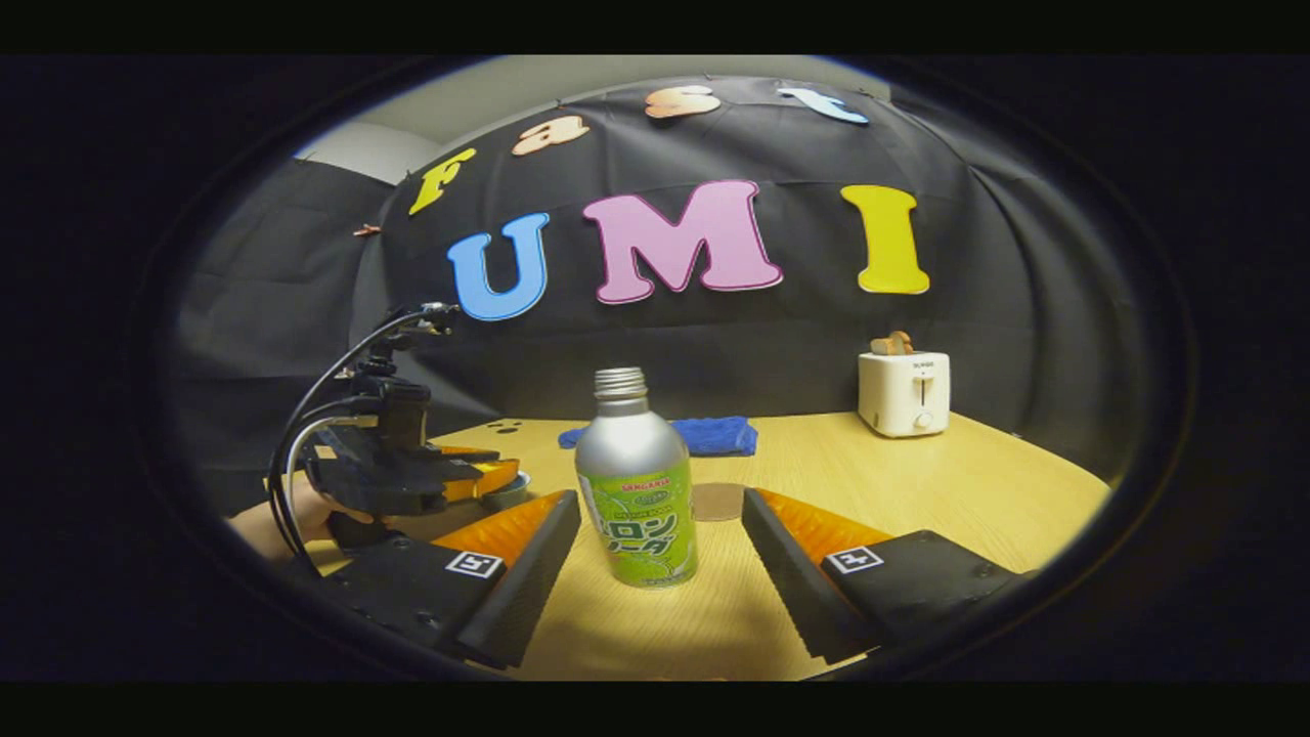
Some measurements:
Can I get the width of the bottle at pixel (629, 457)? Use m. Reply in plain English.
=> To grasp the bottle at pixel (629, 457), the gripper must open about 0.063m.
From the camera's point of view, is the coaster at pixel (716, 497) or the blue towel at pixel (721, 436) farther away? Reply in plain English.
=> Comparing how far the blue towel at pixel (721, 436) and the coaster at pixel (716, 497) are from the camera, the farther is the blue towel.
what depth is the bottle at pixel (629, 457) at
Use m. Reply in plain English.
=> From where the picture was taken, the bottle at pixel (629, 457) is about 0.157m away.
